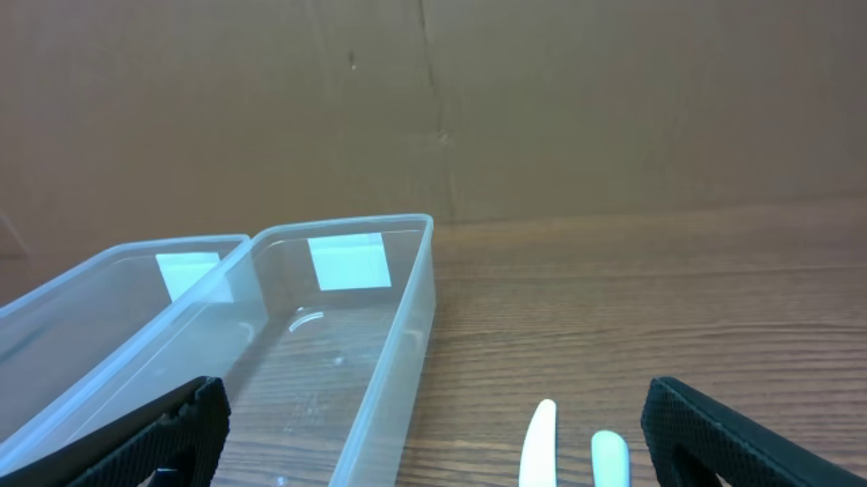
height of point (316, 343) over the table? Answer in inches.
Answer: About 0.0 inches.
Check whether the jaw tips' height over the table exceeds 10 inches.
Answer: No.
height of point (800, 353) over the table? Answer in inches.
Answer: About 0.0 inches.
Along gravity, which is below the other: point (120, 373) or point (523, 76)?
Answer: Point (120, 373).
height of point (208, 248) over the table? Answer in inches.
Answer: About 3.5 inches.
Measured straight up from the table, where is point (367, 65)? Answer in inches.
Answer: About 9.1 inches.
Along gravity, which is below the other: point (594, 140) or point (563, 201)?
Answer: Point (563, 201).
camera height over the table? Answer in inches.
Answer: About 10.2 inches.
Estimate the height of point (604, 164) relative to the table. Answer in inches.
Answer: About 2.6 inches.
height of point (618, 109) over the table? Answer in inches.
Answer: About 5.3 inches.
